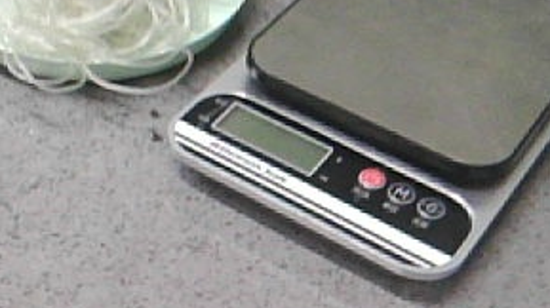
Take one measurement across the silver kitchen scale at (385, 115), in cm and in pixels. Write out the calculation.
Actual size ≈ 14.3 cm
Edges: (264, 27), (531, 166)
Size in pixels = √((531 - 264)² + (166 - 27)²) = 301 px
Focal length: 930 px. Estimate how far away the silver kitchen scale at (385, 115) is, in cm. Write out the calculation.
Distance from the camera = focal length · actual size / size in pixels = 930 · 14.3 / 301 = 44.2 cm
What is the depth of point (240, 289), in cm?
40.5
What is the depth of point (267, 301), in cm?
40.2
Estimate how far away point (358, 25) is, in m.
0.469
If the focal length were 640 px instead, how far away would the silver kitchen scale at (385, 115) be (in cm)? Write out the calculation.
Distance from the camera = focal length · actual size / size in pixels = 640 · 14.3 / 301 = 30.4 cm
